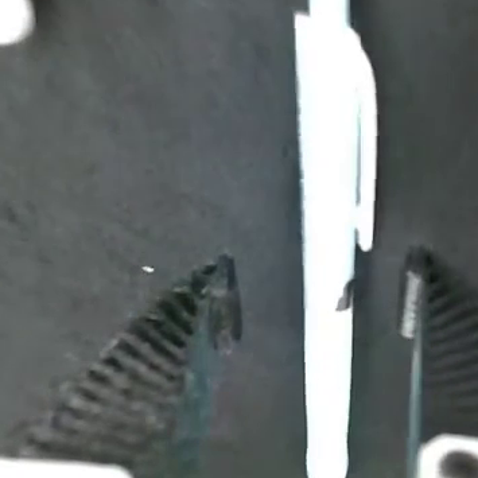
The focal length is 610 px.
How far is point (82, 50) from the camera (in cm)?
12.2
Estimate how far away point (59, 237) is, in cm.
14.5
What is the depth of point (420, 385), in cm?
9.3
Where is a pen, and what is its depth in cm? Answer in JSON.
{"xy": [337, 98], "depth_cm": 11.7}
